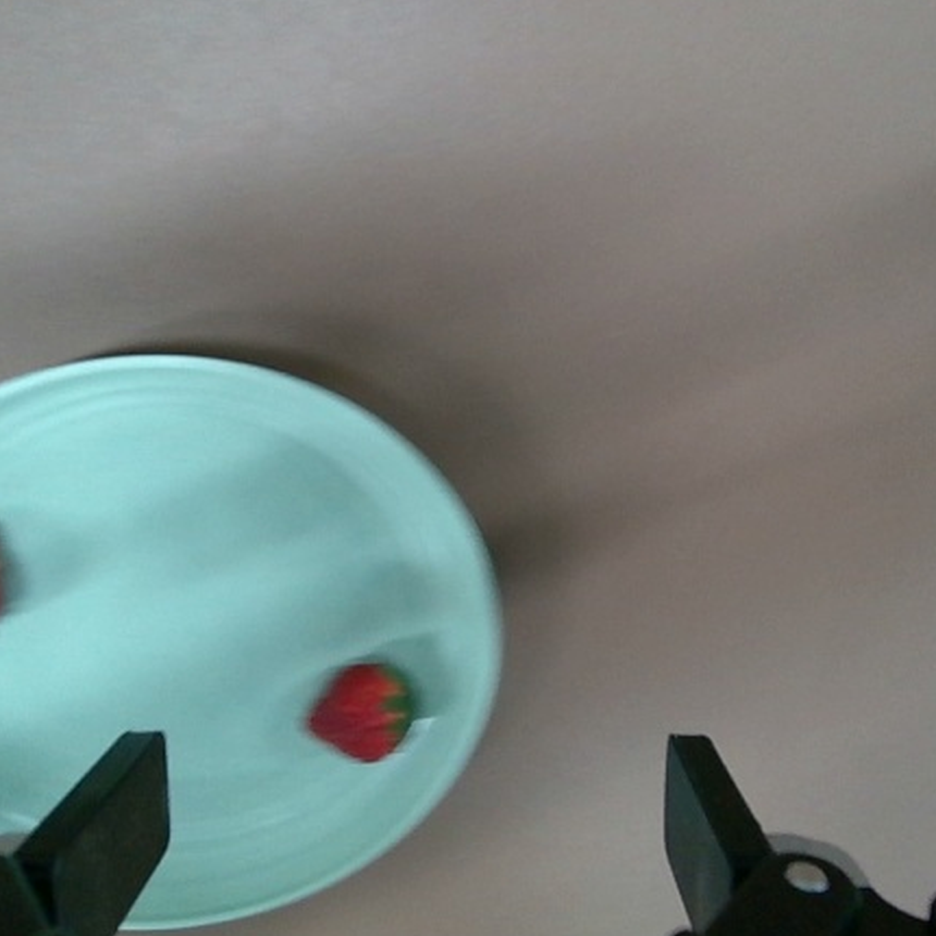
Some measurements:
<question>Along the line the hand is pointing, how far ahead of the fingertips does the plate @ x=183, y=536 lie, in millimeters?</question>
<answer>99 mm more.</answer>
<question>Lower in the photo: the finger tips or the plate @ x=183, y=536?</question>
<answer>The finger tips are lower in the photo.</answer>
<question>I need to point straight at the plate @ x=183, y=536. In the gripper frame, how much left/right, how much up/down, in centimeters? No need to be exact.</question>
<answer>It's 8 cm to the left and 2 cm up in the gripper's frame.</answer>
